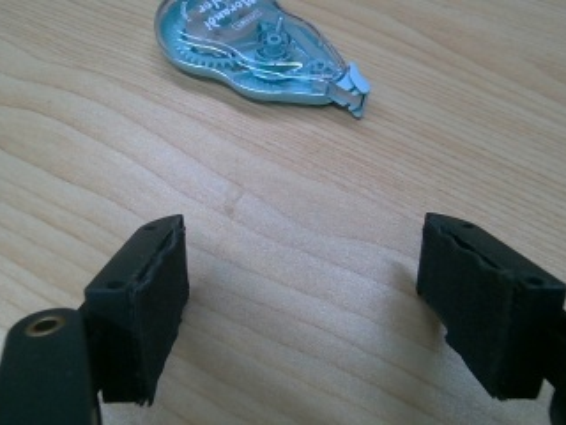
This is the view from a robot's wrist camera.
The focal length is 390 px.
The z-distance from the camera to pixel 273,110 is 14.1 centimeters.
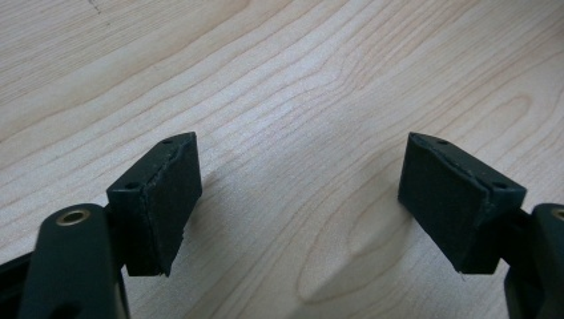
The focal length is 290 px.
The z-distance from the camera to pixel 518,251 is 6.2 centimeters.
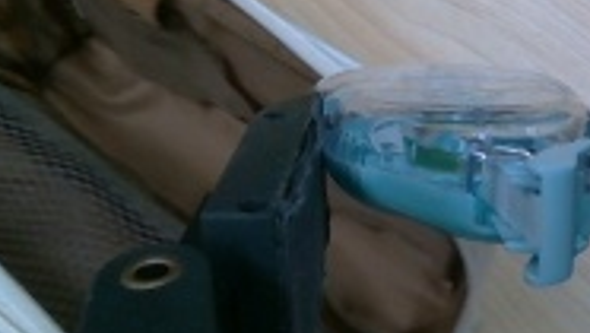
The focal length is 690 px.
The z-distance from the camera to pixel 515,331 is 24.5 centimeters.
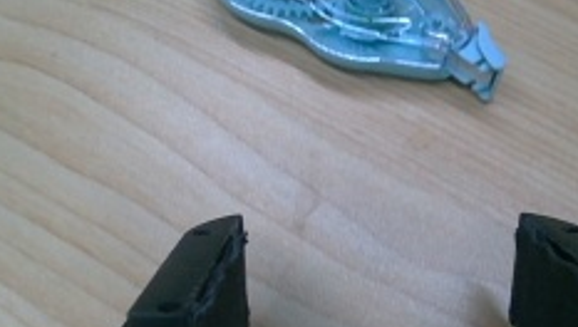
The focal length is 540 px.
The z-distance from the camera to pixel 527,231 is 8.5 centimeters.
